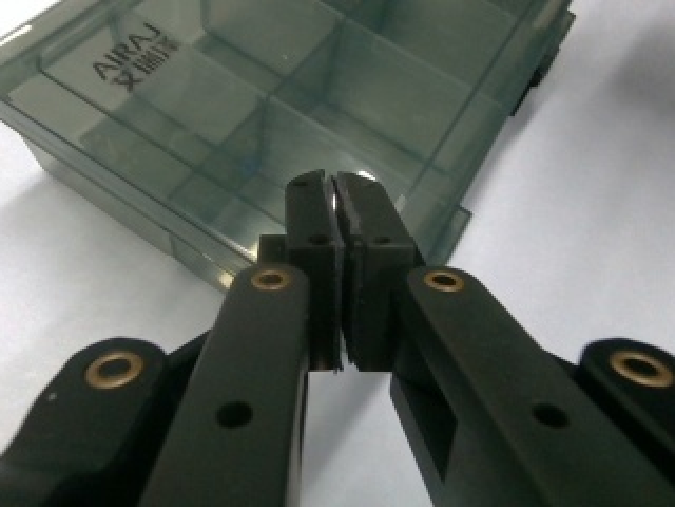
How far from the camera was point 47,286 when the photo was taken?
141 millimetres

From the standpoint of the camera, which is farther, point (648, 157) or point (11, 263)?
point (648, 157)

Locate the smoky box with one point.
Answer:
(279, 96)

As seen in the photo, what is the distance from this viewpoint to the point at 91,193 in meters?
0.147

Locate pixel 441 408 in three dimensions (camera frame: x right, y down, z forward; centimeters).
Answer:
(1.7, 2.6, 7.8)

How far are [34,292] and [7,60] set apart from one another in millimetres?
74

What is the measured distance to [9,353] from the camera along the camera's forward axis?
130 millimetres

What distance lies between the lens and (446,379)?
0.067 metres

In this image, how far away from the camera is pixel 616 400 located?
0.062m

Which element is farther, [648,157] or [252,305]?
[648,157]

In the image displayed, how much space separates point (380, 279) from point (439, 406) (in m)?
0.025

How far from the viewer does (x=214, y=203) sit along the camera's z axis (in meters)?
0.164

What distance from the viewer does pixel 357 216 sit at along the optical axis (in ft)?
0.323

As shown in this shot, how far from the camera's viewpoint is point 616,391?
62 mm

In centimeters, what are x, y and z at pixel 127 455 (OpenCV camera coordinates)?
(-2.4, 2.3, 5.1)

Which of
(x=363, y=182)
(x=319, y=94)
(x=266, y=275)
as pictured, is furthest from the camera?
(x=319, y=94)

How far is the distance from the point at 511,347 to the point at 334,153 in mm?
134

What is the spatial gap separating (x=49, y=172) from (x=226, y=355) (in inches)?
5.33
